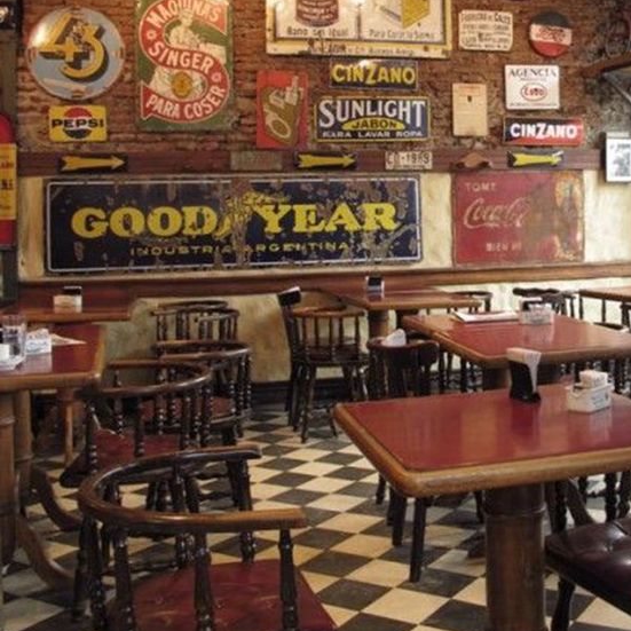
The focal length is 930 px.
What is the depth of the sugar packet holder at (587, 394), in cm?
244.3
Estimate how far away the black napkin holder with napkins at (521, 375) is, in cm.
255.7
